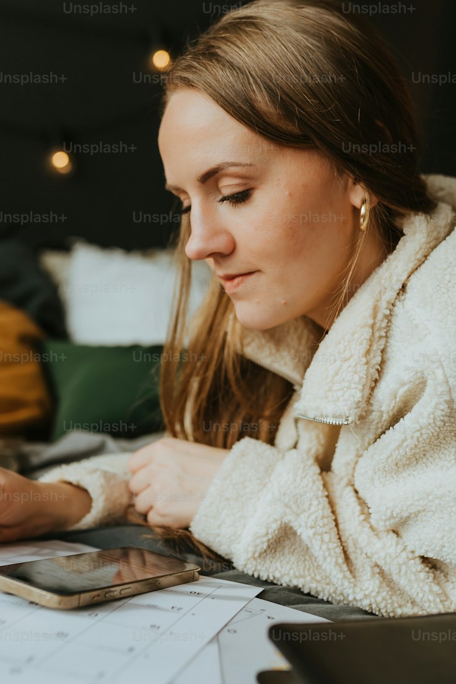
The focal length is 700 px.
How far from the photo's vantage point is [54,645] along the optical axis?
56cm

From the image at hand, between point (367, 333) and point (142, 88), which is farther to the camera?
point (142, 88)

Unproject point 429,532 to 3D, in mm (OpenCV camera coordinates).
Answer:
(210, 199, 757)

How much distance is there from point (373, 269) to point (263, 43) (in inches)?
13.0

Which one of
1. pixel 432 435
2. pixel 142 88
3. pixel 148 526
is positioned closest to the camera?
pixel 432 435

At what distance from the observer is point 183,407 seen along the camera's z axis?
113 cm

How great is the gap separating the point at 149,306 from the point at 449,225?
2.88ft

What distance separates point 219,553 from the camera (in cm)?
88

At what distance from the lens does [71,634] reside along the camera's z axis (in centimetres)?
58

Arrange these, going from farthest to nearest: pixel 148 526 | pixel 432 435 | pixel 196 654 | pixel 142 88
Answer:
pixel 142 88 → pixel 148 526 → pixel 432 435 → pixel 196 654

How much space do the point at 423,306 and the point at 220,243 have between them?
26 cm

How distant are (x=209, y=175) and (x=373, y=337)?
0.93 feet

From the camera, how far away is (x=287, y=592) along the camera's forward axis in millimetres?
779

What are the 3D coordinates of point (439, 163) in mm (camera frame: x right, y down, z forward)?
(610, -515, 2038)

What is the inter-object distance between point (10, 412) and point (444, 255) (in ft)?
2.92

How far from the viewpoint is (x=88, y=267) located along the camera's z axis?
1794 mm

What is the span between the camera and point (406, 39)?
7.34 feet

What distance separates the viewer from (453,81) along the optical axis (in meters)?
2.36

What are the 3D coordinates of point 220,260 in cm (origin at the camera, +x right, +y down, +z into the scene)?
(-1, -11, 91)

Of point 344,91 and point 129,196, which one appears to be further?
point 129,196

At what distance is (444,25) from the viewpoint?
2.30m

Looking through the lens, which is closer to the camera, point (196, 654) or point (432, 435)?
point (196, 654)

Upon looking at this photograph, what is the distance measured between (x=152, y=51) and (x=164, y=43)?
42 mm
